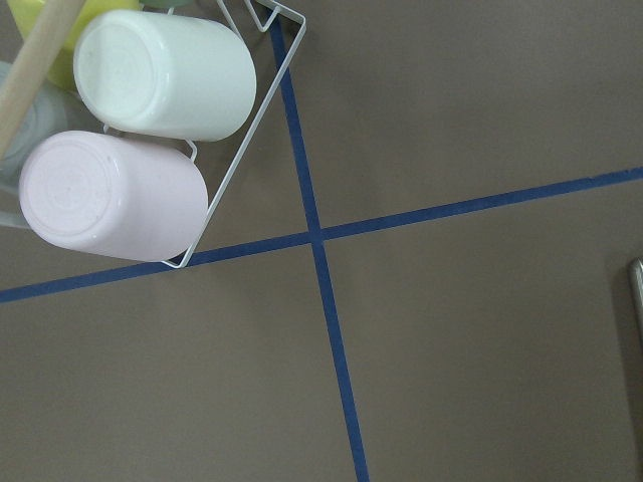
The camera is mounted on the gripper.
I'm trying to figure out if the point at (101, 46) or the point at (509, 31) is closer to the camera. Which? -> the point at (101, 46)
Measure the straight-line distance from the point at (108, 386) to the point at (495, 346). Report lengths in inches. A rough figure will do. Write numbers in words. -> thirteen inches
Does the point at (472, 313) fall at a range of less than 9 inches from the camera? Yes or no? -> no
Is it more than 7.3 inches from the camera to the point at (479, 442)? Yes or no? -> yes
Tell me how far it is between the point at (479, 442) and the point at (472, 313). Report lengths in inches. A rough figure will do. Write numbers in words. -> four inches
